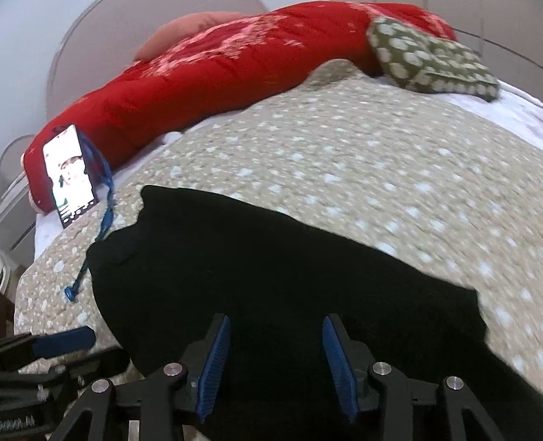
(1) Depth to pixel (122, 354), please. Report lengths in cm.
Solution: It's 12.2 centimetres away.
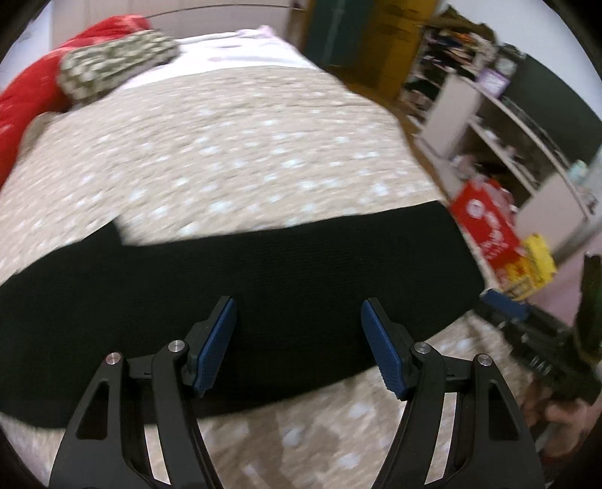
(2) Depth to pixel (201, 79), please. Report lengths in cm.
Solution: It's 36.7 centimetres away.
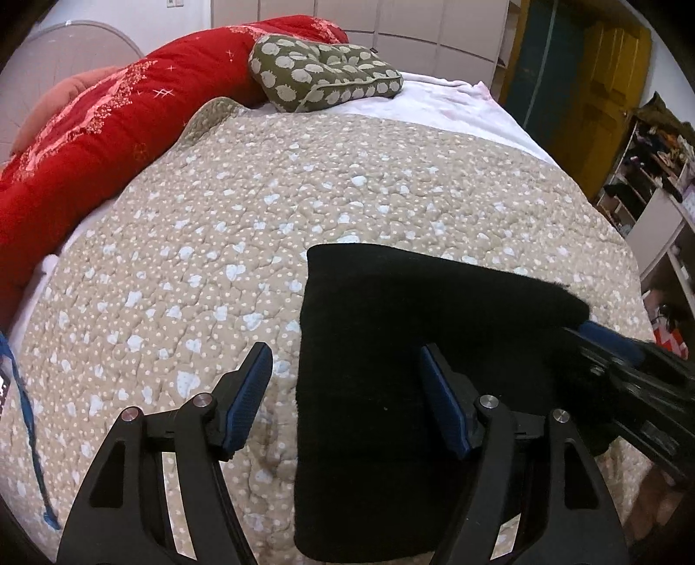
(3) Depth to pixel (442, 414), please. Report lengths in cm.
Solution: It's 8.0 centimetres away.
